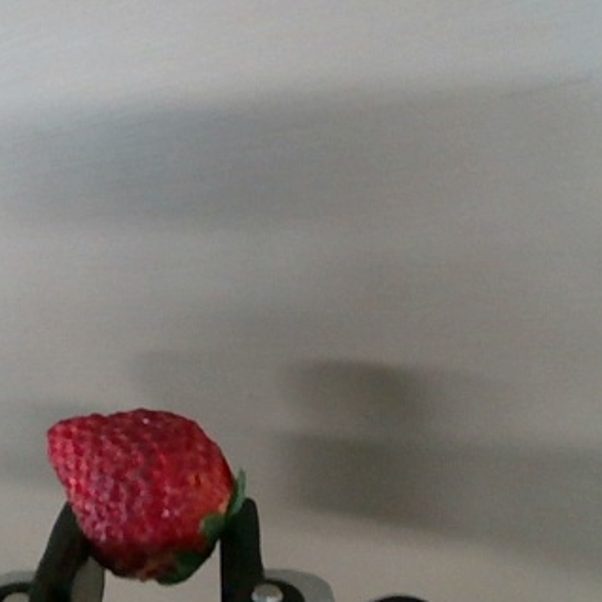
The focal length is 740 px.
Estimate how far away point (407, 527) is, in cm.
18.7
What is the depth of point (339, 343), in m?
0.184
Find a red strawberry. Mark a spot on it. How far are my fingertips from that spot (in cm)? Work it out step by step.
Where the fingertips would meet: at (161, 544), depth ≈ 16.4 cm
Red strawberry: at (152, 487), depth ≈ 14.0 cm
Ahead = object depth - fingertip depth = 14.0 - 16.4 = -2.4 cm
Right of the fingertips ≈ 0.0 cm
Down from the fingertips ≈ -2.0 cm
Total distance = √(ahead² + right² + down²) = √((-2.4)² + 0.0² + (-2.0)²) = 3.1 cm
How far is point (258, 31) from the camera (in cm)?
17.4
